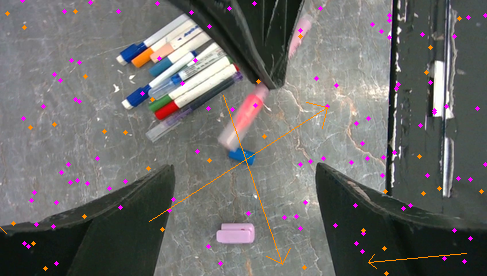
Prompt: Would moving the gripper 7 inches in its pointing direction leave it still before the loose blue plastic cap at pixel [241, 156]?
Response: no

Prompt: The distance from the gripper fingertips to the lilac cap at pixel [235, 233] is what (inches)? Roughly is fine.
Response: approximately 7 inches

